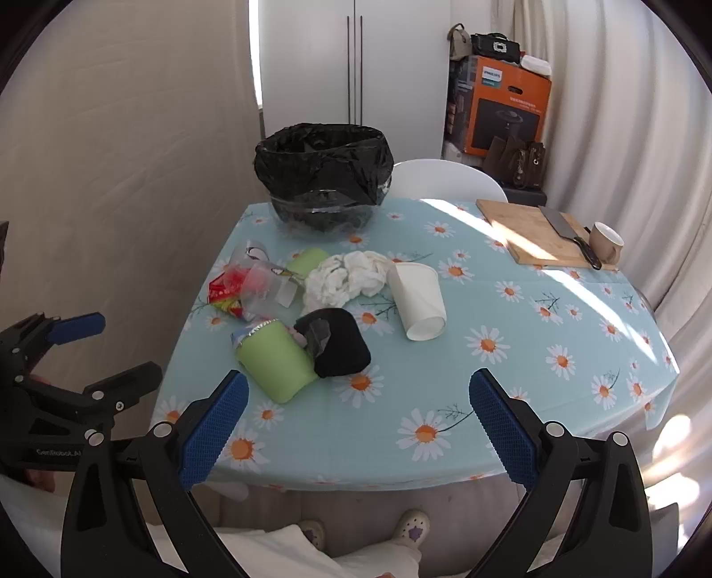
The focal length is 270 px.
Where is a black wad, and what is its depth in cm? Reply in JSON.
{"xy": [337, 342], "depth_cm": 28.3}
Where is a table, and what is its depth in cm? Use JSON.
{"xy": [528, 371], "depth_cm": 30.8}
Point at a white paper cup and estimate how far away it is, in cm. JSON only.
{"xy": [418, 300], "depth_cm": 33.0}
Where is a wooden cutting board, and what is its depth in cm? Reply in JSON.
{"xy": [525, 231], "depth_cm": 52.9}
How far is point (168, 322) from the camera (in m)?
0.586
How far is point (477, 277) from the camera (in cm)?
44.0
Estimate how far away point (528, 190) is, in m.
1.020
